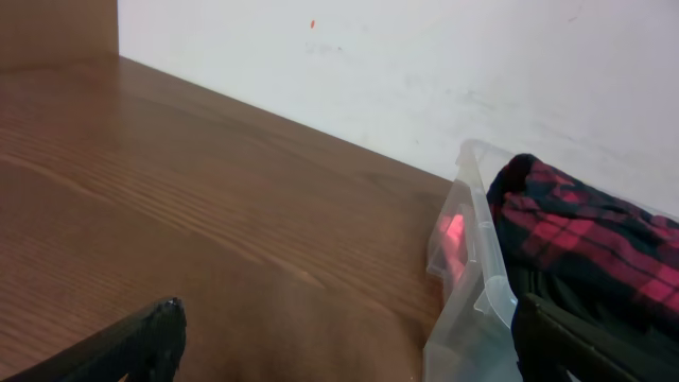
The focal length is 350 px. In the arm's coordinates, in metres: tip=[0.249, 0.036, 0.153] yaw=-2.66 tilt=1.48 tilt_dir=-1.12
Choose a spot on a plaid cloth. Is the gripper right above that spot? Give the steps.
Plaid cloth: at (574, 231)
Going straight down, the gripper lands: below the image
Offset right in the image ≈ 0.194 m
Offset up in the image ≈ 0.141 m
Image right, in the arm's axes = (cos(yaw), sin(yaw)) = (cos(-2.66), sin(-2.66)) = (-0.886, -0.463)
Image up, in the arm's axes = (-sin(yaw), cos(yaw)) = (0.463, -0.886)
Move = offset right * image right + offset up * image up = 0.194 * (-0.886, -0.463) + 0.141 * (0.463, -0.886) = (-0.107, -0.215) m
New position = tip + move = (0.249, 0.036) + (-0.107, -0.215) = (0.142, -0.179) m
Distance to move = sqrt((-0.107)^2 + (-0.215)^2) = 0.240 m
Lined up (within 0.02 m)? 0.240 >= 0.02, so no
